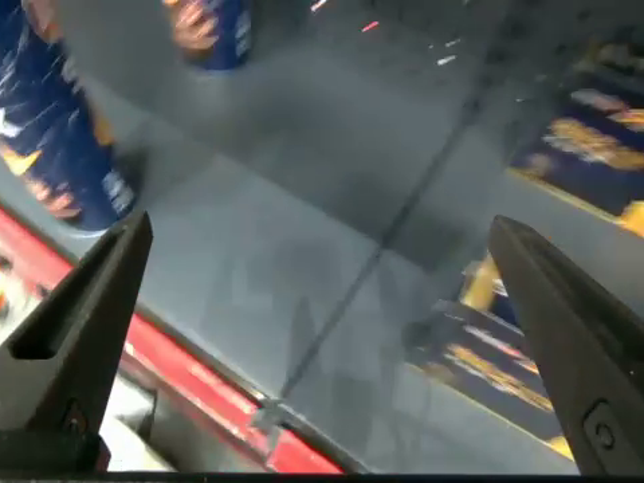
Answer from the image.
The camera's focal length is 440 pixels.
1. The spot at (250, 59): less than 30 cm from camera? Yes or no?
No
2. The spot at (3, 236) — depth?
32.4 cm
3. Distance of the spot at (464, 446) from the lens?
27.5 cm
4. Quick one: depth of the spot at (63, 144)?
23.5 cm
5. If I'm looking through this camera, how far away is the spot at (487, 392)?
26.6 cm
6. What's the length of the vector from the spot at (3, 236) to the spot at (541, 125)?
42.0 cm
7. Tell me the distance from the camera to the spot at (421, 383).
29.0 cm
